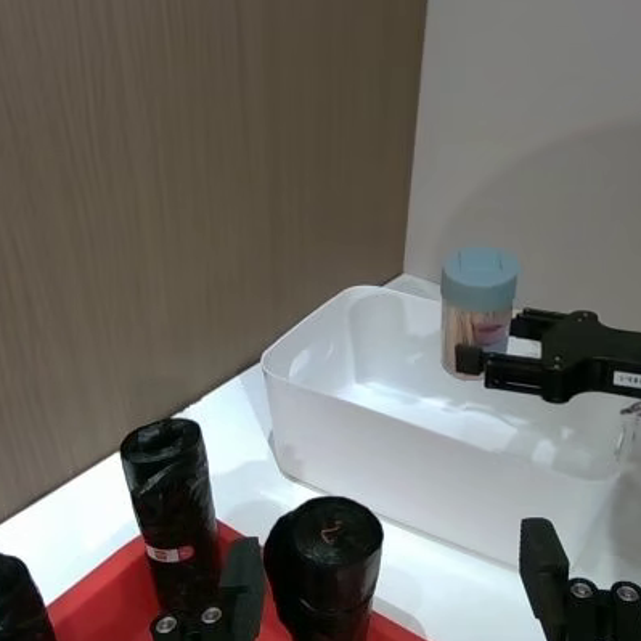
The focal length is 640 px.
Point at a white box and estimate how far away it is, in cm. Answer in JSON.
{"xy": [453, 458], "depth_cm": 46.1}
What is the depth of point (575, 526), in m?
0.442
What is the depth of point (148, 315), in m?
0.581
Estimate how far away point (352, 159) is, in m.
0.761
